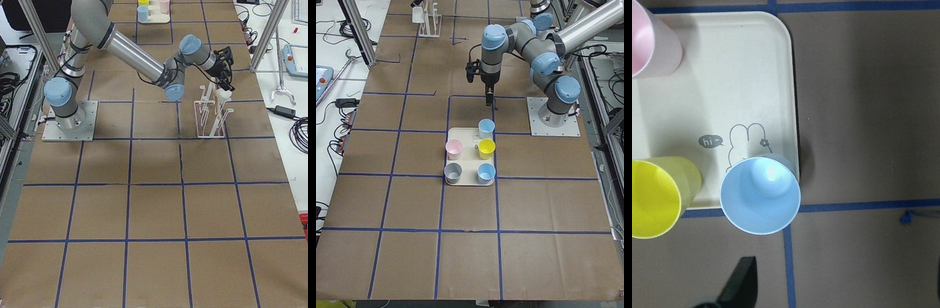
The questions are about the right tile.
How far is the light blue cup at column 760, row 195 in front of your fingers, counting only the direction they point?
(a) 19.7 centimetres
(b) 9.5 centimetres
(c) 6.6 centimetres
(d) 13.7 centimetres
(a) 19.7 centimetres

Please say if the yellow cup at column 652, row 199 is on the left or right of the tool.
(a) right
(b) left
(b) left

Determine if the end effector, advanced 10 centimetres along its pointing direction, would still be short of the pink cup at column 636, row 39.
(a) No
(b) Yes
(b) Yes

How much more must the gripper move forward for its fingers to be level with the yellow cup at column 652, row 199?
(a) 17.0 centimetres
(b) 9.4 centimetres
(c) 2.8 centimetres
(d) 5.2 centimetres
(a) 17.0 centimetres

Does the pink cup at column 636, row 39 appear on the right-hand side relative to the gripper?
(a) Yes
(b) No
(b) No

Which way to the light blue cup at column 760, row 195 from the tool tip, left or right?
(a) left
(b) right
(a) left

